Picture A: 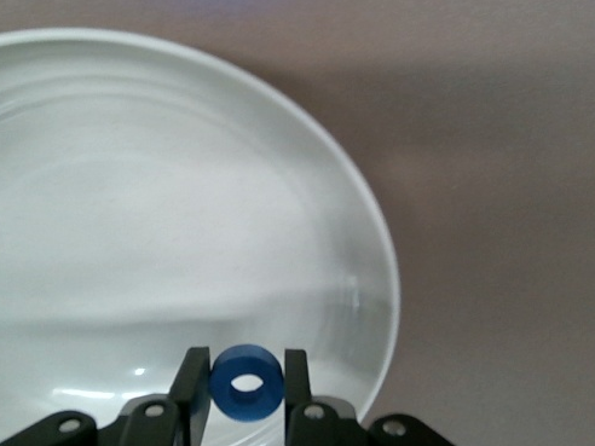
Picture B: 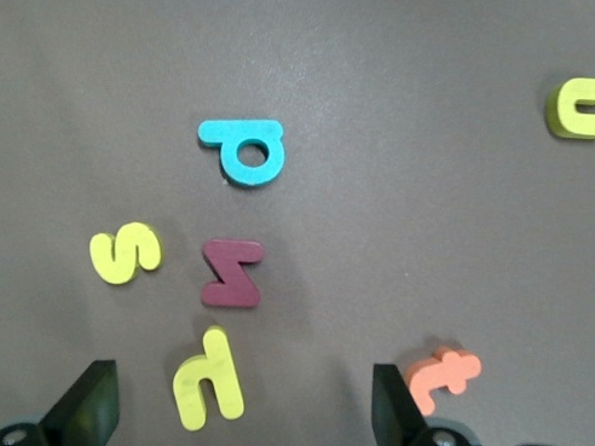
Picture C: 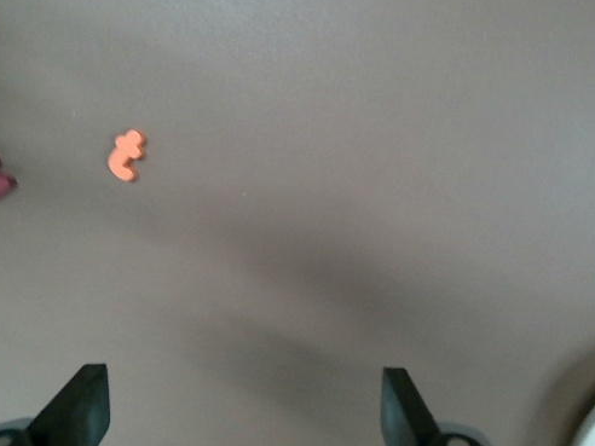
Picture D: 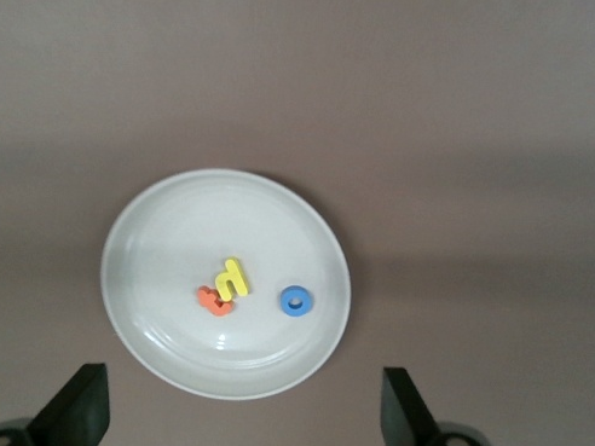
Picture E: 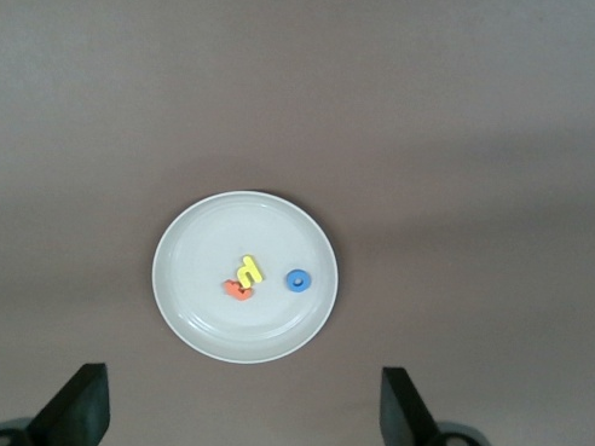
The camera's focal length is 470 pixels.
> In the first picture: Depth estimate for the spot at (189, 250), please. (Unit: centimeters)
16.8
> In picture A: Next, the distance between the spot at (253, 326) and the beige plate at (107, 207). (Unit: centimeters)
7.1
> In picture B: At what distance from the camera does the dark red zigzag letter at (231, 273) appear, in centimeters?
17.3
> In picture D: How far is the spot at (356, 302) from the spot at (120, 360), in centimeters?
22.1
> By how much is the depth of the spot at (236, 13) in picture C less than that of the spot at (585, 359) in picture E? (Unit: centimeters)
29.1
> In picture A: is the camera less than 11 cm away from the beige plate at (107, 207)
No.
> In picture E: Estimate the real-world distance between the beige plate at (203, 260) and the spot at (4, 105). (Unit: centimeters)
25.9
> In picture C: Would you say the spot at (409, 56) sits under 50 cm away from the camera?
Yes.
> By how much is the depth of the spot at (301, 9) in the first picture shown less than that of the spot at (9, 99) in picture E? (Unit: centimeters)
31.3
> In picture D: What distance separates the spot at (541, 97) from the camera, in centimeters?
32.9
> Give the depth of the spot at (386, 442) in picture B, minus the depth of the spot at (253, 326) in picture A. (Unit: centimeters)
-5.0
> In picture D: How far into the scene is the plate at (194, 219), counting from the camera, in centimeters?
37.0
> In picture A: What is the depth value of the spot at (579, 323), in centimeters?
21.1
